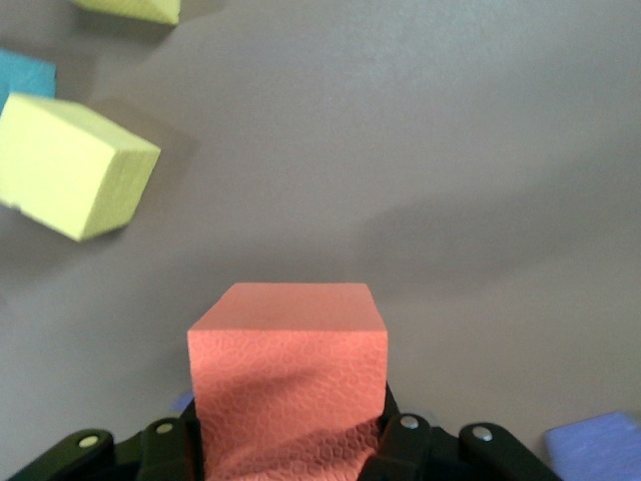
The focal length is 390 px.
[request] depth from camera for the pebbled foam orange-red cube at (288,374)
[reply] 11.2cm
[request] What's the depth to point (381,311)?
[reply] 29.3cm
[request] How far is point (380,274) to the pebbled foam orange-red cube at (288,374)?
[reply] 18.2cm
[request] Identify whichever of point (27,199) and point (434,364) lies farther from the camera.
[reply] point (434,364)
[request] How far is it from point (434,364) over to point (493,337)?
[reply] 4.9cm
[request] what is distance of point (493,337) to the camera
[reply] 29.5cm
